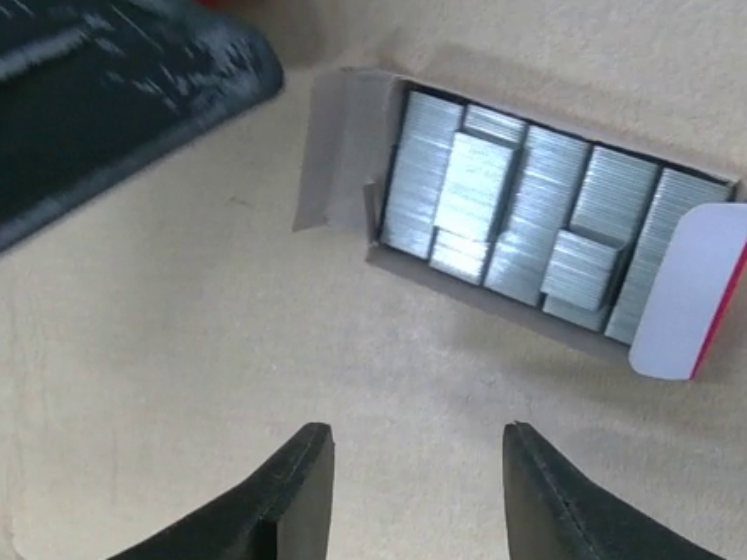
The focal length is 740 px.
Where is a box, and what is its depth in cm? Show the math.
Location: (359, 95)
Endpoints: (309, 129), (733, 291)
Size in the image = √((733 - 309)² + (291 - 129)²) = 454 px
Physical size ≈ 9.3 cm
Depth = focal length · physical size / size in the image = 740 · 9.3 / 454 = 15.2 cm
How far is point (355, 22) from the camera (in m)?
0.154
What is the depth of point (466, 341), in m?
0.171
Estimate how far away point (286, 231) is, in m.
0.181
